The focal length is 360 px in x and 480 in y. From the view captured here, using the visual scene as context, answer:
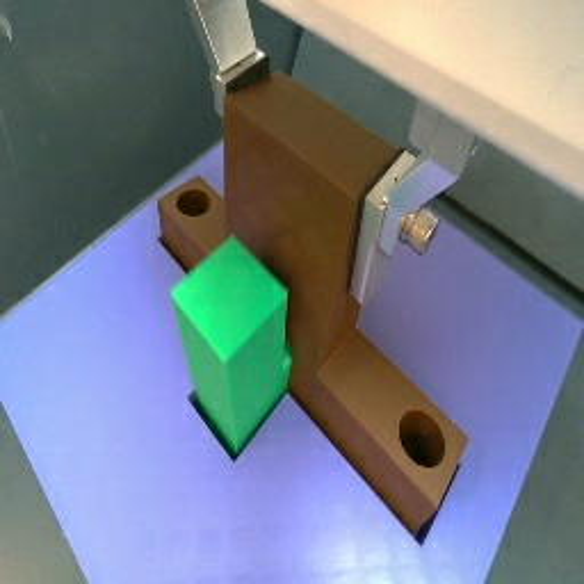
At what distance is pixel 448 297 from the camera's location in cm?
19.7

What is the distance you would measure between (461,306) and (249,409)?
125 mm

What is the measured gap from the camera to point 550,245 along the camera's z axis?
0.266 m

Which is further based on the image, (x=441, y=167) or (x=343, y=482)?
(x=343, y=482)

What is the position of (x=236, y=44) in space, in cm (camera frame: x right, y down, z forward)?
(-1.8, -6.8, 13.0)

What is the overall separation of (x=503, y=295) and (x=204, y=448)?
0.171 metres

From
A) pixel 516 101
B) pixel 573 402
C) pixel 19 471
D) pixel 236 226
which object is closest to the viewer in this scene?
pixel 516 101

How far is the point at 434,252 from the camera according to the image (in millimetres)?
212

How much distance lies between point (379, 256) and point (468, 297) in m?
0.106

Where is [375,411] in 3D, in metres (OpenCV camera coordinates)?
(0.037, 0.037, 0.147)

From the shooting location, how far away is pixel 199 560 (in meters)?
0.141

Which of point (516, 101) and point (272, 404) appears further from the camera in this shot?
point (272, 404)

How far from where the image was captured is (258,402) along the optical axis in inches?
6.10

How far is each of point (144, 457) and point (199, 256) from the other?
3.11 inches

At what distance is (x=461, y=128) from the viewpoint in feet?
0.281

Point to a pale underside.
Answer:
(482, 58)

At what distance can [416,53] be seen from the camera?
7.1 centimetres

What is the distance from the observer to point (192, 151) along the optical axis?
1.064 ft
